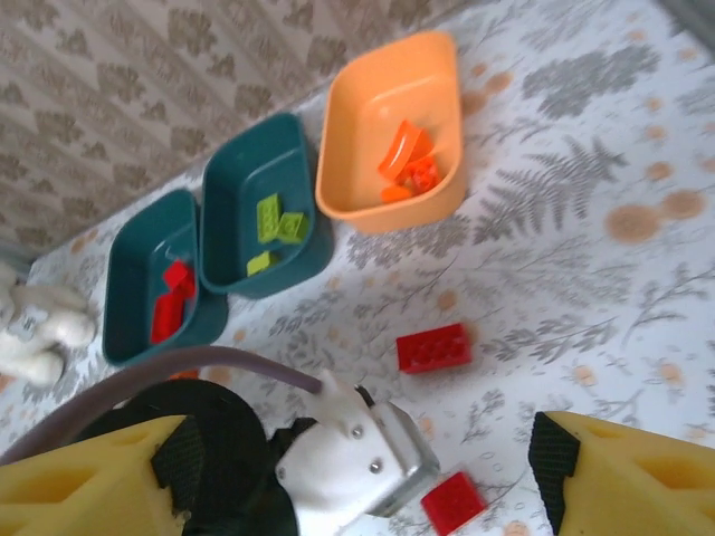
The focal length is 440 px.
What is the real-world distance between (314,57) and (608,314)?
1.796 ft

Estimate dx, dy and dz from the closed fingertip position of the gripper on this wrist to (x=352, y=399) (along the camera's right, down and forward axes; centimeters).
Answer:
(-0.5, 3.1, 12.7)

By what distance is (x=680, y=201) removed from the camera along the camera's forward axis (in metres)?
0.368

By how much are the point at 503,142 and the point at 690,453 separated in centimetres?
45.2

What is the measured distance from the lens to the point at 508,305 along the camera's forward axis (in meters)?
0.399

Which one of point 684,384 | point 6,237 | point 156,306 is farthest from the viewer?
point 6,237

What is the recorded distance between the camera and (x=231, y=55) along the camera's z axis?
64.0cm

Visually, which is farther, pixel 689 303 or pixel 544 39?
pixel 544 39

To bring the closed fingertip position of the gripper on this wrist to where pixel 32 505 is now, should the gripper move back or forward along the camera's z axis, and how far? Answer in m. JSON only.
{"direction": "back", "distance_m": 0.035}

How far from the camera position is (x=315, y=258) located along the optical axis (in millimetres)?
488

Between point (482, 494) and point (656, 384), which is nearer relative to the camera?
point (656, 384)

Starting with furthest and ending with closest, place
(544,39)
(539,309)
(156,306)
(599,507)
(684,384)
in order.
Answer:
(156,306)
(544,39)
(539,309)
(684,384)
(599,507)

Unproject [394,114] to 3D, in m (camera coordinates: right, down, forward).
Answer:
(0.045, -0.200, 0.569)

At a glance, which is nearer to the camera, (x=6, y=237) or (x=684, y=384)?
(x=684, y=384)

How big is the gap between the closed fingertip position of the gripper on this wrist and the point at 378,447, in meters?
0.124

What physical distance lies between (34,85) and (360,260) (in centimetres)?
55.8

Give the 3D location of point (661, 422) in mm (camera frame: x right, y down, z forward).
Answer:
(218, 112, 312)

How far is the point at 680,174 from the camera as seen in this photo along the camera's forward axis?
37.7cm

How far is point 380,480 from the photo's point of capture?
0.656 ft

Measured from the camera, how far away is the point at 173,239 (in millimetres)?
676

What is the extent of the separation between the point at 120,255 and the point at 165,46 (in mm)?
307

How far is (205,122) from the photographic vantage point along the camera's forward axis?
72.7 centimetres

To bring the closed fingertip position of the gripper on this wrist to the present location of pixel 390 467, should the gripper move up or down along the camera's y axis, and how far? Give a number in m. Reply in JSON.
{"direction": "down", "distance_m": 0.057}

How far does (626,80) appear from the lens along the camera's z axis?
0.439m

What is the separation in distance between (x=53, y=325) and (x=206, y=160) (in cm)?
35.3

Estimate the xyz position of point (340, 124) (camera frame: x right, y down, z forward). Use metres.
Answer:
(-0.026, -0.182, 0.553)

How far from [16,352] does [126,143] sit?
0.367 metres
